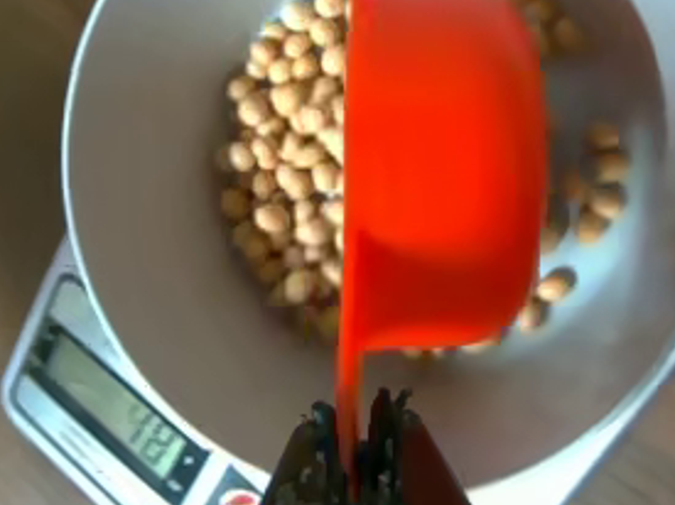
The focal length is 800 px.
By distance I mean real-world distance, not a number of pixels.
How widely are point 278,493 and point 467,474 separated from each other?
0.066 m

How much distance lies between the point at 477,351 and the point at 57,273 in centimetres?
13.2

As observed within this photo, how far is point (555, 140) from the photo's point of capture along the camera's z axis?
0.163 metres

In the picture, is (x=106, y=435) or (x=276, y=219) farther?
(x=106, y=435)

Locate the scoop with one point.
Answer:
(443, 163)

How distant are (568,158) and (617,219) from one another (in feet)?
0.052

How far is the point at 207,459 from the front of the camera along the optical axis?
23.0 centimetres

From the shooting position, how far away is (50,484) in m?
0.277

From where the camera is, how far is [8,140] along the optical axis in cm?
26.8

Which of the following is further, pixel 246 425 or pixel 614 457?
pixel 614 457

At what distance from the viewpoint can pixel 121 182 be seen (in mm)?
164

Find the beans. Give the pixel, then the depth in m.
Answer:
(283, 163), 0.179 m

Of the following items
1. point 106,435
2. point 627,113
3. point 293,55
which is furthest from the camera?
point 106,435

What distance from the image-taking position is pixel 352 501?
0.257ft

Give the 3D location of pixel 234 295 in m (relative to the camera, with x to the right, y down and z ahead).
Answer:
(-0.023, 0.009, 0.180)

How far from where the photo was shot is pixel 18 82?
263mm

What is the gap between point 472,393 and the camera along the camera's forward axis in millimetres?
166

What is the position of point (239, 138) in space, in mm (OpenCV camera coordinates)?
(-23, -27, 184)
